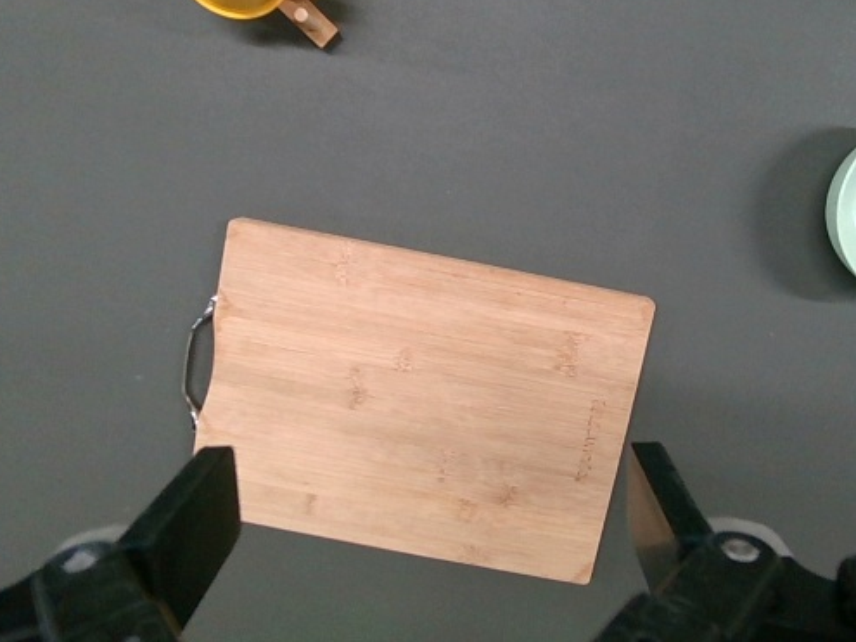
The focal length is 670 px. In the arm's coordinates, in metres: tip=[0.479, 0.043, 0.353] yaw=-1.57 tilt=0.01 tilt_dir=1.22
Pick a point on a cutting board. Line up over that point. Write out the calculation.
Cutting board: pixel (421, 404)
Spot straight below the gripper: (467, 275)
Error right in the image ≈ -0.039 m
Error up in the image ≈ -0.102 m
Image right, in the arm's axes = (cos(yaw), sin(yaw)) = (cos(-1.57), sin(-1.57)) = (0.001, -1.000)
Image up, in the arm's axes = (-sin(yaw), cos(yaw)) = (1.000, 0.001)
Move = error right × image right + error up × image up = -0.039 × (0.001, -1.000) + (-0.102) × (1.000, 0.001) = (-0.102, 0.039) m
New position = tip + move = (0.479, 0.043) + (-0.102, 0.039) = (0.377, 0.082) m
Length of the move = √((-0.102)² + 0.039²) = 0.109 m
Lined up before the move (within 0.02 m)? 0.109 ≥ 0.02, so no
